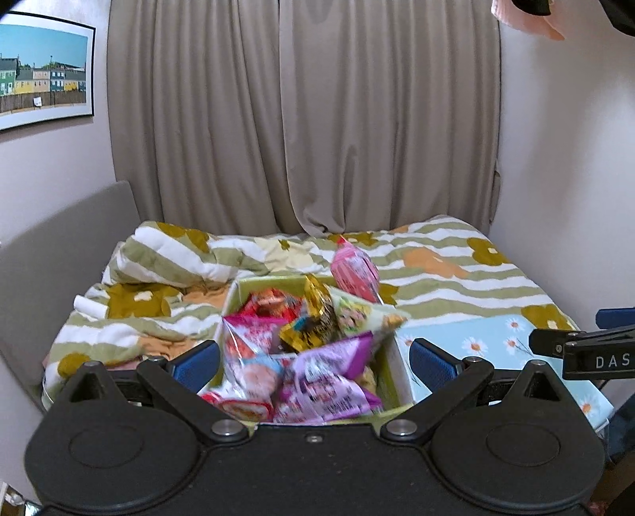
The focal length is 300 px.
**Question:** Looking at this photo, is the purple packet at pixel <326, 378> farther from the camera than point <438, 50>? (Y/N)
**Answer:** N

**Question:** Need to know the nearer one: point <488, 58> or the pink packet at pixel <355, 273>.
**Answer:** the pink packet at pixel <355, 273>

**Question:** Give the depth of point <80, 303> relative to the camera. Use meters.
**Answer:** 0.749 meters

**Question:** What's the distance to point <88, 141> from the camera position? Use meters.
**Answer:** 1.030 meters

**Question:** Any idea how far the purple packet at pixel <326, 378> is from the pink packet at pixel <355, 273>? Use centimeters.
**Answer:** 18.0 centimeters

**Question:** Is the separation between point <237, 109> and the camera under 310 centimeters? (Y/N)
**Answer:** Y

